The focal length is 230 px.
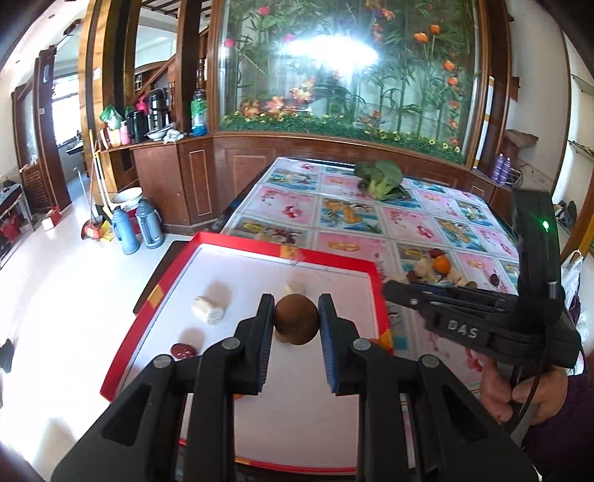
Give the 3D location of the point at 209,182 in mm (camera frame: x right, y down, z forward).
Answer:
(-585, -427, 1453)

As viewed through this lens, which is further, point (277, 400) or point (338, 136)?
point (338, 136)

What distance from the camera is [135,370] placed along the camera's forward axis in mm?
162

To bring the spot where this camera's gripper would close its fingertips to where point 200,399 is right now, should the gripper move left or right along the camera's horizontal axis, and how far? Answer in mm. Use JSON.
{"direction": "left", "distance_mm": 26}

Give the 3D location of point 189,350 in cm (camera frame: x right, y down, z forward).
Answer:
(-9.9, 10.1, 18.3)

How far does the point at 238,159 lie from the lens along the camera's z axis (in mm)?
1376

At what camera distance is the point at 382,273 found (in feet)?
1.078

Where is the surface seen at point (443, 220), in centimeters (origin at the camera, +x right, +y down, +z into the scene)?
(37.7, -6.2, 49.0)

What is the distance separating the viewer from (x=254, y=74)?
1.106 meters

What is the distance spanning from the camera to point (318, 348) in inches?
8.60

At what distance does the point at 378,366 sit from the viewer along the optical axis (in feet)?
0.208

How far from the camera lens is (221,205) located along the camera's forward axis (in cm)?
159.2

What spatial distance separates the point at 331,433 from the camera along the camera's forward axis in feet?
0.479

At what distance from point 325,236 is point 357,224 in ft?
0.285

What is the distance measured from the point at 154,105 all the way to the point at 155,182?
0.604 metres

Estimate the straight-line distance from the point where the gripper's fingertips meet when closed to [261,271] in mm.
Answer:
175

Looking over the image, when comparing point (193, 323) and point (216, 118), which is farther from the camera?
point (216, 118)

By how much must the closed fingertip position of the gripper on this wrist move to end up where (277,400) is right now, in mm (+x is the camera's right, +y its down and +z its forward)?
(-15, 105, 39)

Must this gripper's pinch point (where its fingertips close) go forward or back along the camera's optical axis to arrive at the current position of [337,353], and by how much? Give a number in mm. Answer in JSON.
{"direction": "back", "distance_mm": 56}

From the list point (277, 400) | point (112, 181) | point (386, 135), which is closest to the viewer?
point (277, 400)

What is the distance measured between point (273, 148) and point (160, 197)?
2.873ft

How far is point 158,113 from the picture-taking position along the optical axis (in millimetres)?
1256

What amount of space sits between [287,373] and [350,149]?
51.76 inches

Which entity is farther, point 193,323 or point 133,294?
point 133,294

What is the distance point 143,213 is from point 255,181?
1.170 meters

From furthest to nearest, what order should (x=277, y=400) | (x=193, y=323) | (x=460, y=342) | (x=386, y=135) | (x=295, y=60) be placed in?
1. (x=386, y=135)
2. (x=295, y=60)
3. (x=193, y=323)
4. (x=277, y=400)
5. (x=460, y=342)

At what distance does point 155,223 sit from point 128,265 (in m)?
0.364
